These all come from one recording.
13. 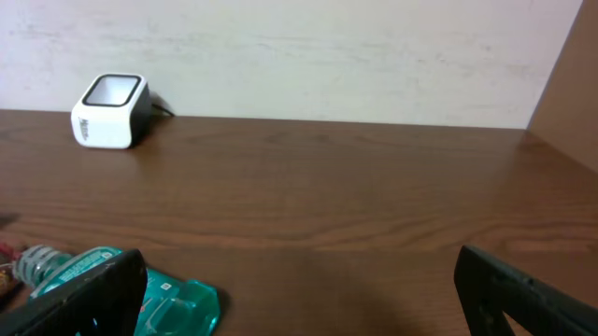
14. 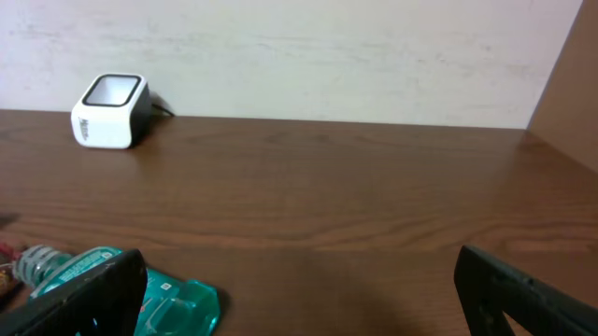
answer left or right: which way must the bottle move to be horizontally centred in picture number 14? Right
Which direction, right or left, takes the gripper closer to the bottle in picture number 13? Left
